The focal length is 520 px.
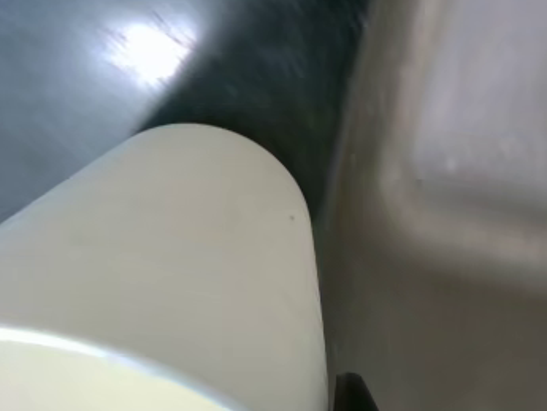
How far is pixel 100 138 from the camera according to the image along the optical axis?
0.463 feet

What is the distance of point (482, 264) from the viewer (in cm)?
33.5

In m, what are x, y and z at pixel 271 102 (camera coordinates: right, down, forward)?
(0.000, -0.025, 0.128)

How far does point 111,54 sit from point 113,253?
2.78 inches

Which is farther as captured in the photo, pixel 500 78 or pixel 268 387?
pixel 500 78

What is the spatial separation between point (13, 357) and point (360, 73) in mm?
94

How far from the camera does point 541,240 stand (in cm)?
33.0

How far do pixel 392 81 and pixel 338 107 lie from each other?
7.37 inches

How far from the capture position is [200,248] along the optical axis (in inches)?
3.17

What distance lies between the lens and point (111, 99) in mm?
134

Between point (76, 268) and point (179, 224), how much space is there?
20 mm

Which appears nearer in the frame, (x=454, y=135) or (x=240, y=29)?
(x=240, y=29)

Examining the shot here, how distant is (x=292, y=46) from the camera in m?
0.119

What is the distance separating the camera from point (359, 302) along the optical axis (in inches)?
13.00

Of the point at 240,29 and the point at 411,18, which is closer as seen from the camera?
the point at 240,29

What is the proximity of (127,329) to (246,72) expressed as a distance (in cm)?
7.9

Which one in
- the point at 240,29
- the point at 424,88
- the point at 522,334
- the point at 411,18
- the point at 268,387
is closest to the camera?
the point at 268,387

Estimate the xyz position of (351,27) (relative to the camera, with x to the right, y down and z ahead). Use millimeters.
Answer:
(17, -39, 115)

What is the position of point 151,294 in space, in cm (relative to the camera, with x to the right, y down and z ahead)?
(-1.5, 1.1, 6.7)

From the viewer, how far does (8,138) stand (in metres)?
0.145

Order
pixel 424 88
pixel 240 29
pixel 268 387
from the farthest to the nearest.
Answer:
pixel 424 88
pixel 240 29
pixel 268 387

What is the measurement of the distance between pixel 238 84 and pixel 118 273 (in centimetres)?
7.0

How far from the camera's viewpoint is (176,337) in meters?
0.063
